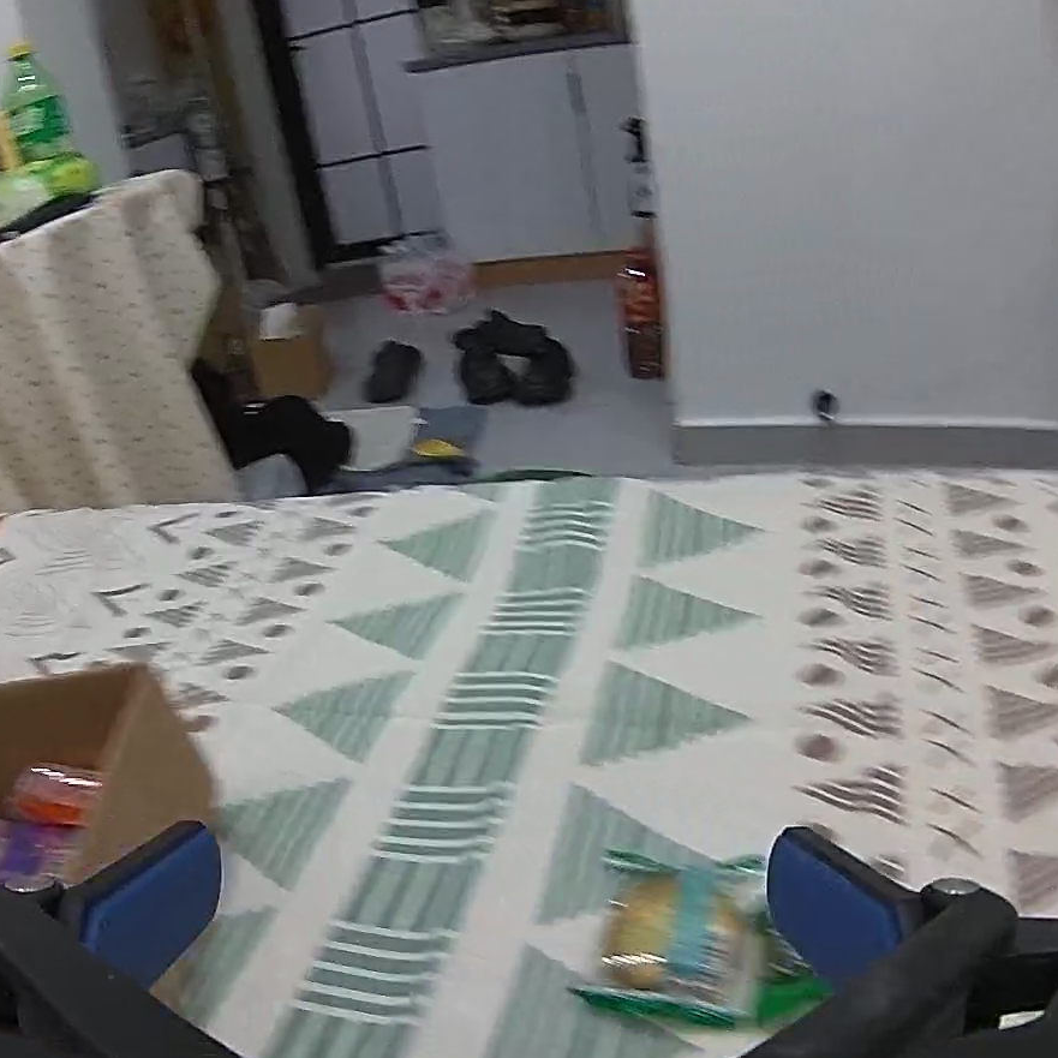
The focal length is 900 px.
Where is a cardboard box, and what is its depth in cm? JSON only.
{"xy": [290, 365], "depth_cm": 209.6}
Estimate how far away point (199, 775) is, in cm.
38.7
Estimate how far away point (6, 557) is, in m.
0.733
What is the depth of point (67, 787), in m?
0.375
